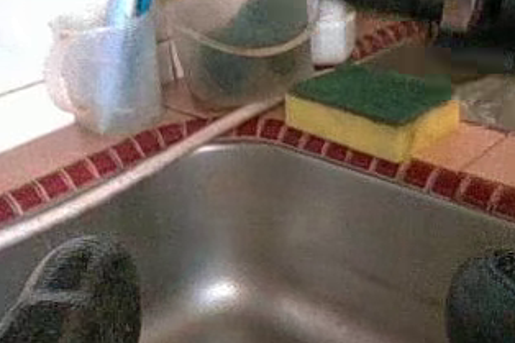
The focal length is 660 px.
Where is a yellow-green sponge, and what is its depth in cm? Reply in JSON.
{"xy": [384, 115], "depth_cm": 41.0}
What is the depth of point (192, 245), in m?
0.504
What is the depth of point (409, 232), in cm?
41.6
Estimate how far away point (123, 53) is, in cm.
45.0
